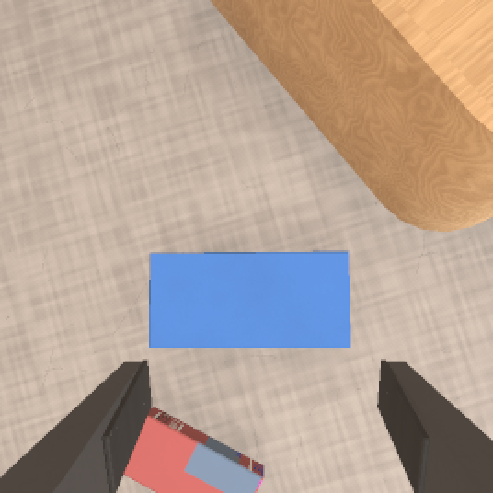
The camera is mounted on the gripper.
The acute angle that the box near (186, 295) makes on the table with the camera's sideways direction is 0°.
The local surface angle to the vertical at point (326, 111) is 0°.
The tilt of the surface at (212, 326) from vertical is 90°.
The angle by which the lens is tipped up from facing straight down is 9°.
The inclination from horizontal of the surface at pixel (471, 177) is 90°.
